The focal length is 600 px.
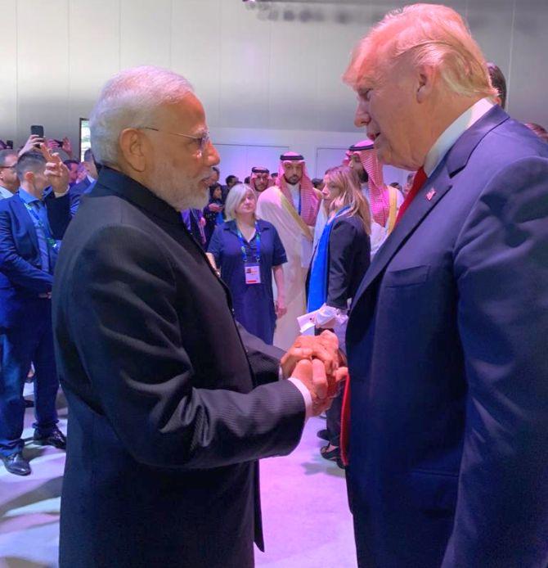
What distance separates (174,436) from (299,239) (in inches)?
179

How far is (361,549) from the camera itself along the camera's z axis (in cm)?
120

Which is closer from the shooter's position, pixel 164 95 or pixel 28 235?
pixel 164 95

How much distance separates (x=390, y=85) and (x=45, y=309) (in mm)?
3104

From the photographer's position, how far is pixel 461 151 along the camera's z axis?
1031mm

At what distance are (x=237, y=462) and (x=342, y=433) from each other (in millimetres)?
235

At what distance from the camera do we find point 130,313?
1079mm

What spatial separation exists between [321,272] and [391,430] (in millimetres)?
3004

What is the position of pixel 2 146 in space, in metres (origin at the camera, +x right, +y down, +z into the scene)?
(-3.77, -1.91, 8.28)

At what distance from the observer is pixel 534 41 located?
423 inches

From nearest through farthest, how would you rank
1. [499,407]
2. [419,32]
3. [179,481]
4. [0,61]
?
[499,407], [419,32], [179,481], [0,61]

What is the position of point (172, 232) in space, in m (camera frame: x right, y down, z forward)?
(-0.22, -0.11, 1.30)

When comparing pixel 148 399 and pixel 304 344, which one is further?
pixel 304 344

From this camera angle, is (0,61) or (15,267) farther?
(0,61)

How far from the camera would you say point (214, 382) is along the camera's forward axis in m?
1.28

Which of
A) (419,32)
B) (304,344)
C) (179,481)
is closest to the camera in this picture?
(419,32)

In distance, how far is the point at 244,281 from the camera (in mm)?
4484

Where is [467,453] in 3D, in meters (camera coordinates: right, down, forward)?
(0.30, 0.27, 0.94)

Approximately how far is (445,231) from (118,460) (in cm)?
79

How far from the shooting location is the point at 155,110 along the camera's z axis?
4.19 ft

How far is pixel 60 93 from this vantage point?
35.1ft

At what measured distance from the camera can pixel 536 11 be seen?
10.7m

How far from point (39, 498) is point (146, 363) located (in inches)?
100
